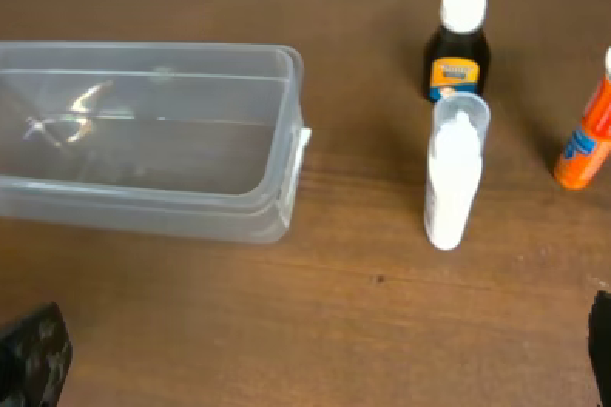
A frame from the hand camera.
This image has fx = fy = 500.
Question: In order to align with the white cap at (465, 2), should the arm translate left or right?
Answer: Right, that's it.

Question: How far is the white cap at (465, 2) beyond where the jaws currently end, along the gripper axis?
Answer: Approximately 29.8 centimetres.

